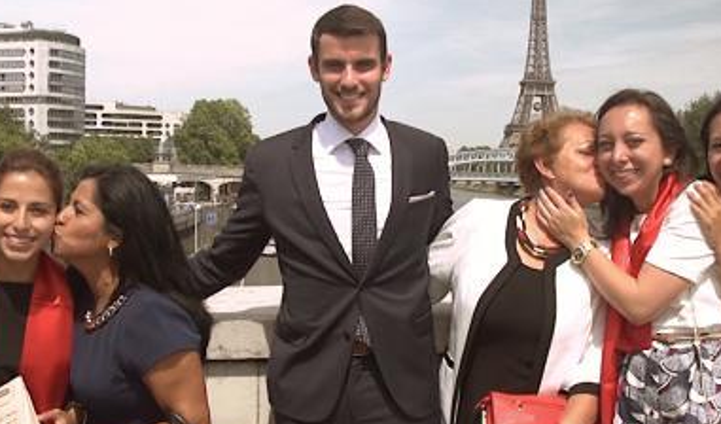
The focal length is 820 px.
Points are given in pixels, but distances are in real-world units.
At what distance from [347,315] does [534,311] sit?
59 cm

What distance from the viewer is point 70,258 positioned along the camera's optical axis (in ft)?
8.26

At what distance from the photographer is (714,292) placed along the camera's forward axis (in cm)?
251

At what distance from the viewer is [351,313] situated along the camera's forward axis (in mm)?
2622

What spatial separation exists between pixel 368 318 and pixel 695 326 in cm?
100

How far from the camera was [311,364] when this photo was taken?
2.64 metres

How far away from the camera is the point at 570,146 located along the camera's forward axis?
8.89 ft

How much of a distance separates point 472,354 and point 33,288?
138 cm

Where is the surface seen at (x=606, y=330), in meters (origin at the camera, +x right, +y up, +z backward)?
(0.78, -0.37, -2.59)

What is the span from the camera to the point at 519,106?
76.4 m

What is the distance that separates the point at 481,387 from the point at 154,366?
1022 millimetres

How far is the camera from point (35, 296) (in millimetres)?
2504

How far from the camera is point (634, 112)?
2.54 metres

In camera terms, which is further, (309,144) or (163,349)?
(309,144)

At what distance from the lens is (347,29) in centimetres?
267

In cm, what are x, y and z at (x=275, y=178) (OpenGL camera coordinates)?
(-28, 11, -275)

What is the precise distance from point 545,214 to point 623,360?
1.69 ft

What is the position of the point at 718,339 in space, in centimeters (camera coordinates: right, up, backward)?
(109, -39, -251)

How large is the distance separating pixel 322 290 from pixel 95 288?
0.71m
